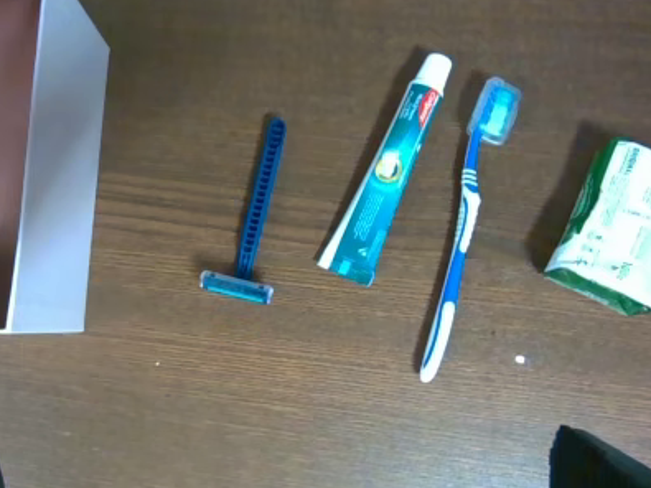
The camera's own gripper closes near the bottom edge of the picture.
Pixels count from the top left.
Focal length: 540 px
the toothpaste tube located at (x=350, y=256) offset left or right of the jaws ... right 5.5 cm
the blue-and-white toothbrush from fingertips, gripper axes ... right 14.0 cm, up 1.5 cm, forward 26.0 cm
fingertips nearer the blue razor located at (x=236, y=286) or the green packet ... the blue razor
